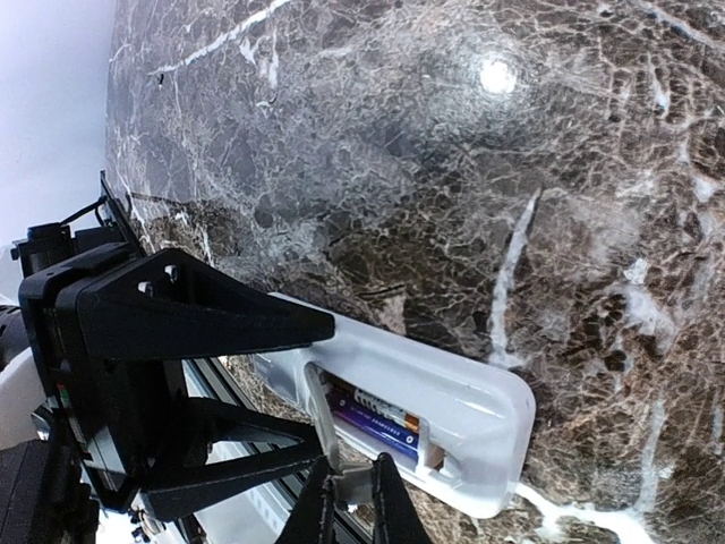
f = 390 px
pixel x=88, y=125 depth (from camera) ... 0.488 metres
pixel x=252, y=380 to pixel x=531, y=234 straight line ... 0.188 metres
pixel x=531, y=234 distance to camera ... 0.090 metres
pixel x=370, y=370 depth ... 0.117 metres
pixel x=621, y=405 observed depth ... 0.078 metres
